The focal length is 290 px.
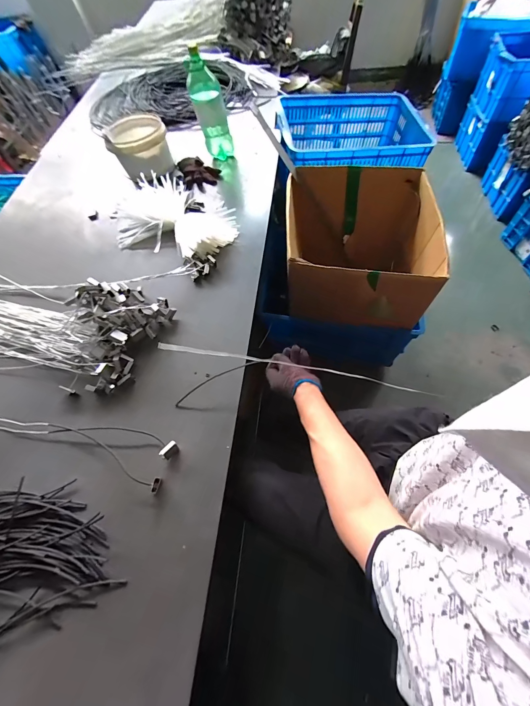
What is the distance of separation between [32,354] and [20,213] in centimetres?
73.5

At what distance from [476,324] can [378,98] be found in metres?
1.276

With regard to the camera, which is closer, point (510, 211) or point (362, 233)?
point (362, 233)

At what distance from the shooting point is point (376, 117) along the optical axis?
134.9 cm

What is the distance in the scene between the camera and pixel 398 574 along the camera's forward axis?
0.280 metres

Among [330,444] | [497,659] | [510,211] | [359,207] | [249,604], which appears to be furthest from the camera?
[510,211]

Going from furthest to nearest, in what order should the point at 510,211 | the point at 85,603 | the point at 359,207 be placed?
the point at 510,211, the point at 359,207, the point at 85,603

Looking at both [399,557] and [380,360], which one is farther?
[380,360]

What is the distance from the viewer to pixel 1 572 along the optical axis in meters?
0.611

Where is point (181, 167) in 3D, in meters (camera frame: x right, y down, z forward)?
(-0.315, -0.728, 1.114)

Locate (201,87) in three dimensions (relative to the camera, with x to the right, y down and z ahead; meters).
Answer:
(-0.214, -0.925, 0.960)

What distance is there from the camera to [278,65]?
1607 millimetres

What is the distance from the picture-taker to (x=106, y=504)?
2.080ft

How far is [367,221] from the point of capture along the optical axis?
44.72 inches

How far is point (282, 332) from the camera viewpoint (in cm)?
130.9

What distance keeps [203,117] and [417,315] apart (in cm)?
103.5

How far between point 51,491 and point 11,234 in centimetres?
109.3

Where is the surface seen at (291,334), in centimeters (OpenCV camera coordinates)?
(13.6, -9.4, 132.1)

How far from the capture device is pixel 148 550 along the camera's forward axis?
0.601 m

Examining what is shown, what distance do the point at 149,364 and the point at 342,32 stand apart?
217.2cm

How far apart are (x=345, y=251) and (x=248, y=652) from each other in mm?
1677

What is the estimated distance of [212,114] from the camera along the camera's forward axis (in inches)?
38.90

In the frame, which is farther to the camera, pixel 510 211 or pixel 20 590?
pixel 510 211
